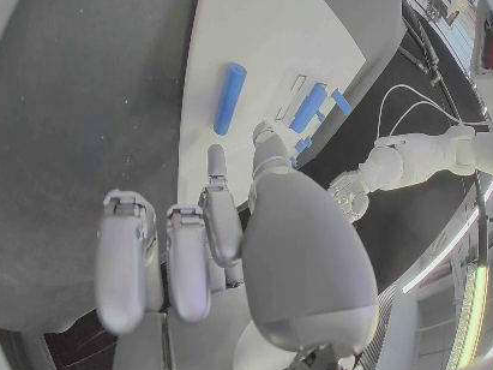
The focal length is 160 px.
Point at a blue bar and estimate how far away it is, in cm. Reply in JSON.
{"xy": [235, 73], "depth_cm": 10.3}
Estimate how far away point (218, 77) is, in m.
0.112
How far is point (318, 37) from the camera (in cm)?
14.0
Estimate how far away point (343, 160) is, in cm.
79.9
